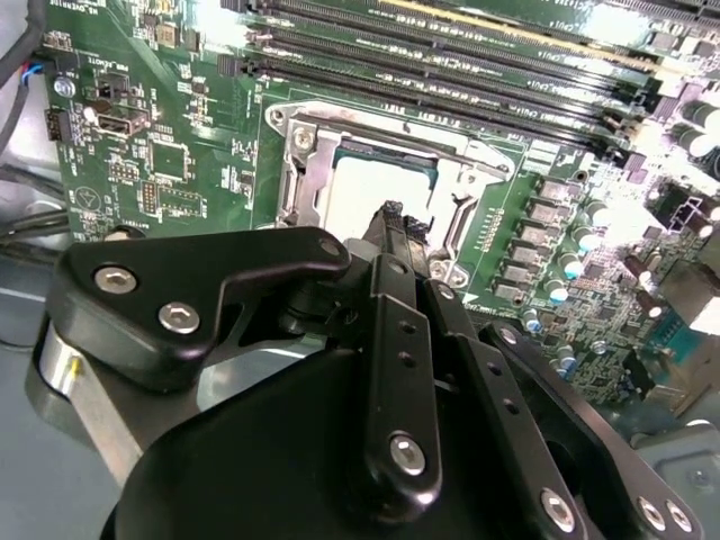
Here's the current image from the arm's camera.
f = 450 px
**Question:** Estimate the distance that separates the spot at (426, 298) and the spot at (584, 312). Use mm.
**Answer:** Roughly 136 mm.

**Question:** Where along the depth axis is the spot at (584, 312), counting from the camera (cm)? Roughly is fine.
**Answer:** Estimated at 22 cm.

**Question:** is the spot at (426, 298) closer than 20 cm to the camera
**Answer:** Yes.

